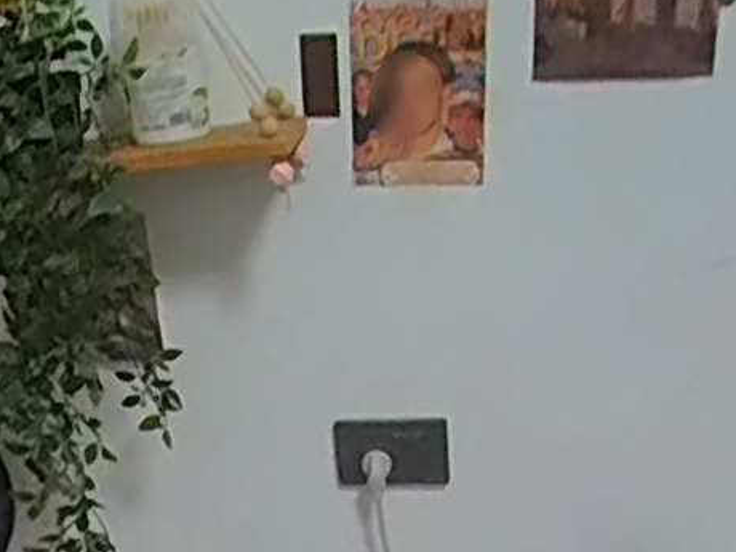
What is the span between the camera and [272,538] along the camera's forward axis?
1.411m

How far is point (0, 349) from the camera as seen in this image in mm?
1146

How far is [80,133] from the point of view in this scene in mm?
1089

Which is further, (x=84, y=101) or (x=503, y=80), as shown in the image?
(x=503, y=80)

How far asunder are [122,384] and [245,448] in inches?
9.44

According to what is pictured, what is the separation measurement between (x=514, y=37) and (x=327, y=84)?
0.798 ft

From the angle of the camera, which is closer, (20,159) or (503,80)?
(20,159)

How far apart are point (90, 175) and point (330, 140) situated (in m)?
0.321

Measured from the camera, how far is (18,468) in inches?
48.45

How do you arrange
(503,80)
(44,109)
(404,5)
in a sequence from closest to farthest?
(44,109) → (404,5) → (503,80)

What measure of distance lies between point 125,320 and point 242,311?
0.142 meters

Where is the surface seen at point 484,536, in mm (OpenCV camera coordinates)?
(150, 338, 1411)

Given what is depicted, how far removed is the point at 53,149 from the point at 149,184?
0.178 m

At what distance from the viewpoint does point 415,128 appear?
129.4 cm

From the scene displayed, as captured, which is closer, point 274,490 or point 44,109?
point 44,109

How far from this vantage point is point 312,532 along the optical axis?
1.393m

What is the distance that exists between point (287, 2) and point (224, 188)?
0.777 ft

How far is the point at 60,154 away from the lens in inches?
42.38

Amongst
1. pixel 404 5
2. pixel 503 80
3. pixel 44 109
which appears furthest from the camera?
pixel 503 80

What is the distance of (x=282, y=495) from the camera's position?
1379mm

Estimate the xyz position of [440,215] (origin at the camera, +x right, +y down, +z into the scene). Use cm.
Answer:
(9.1, -7.6, 137.6)

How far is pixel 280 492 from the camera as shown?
1.378 m

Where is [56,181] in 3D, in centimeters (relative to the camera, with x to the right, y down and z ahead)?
(-31.1, -9.4, 107.7)
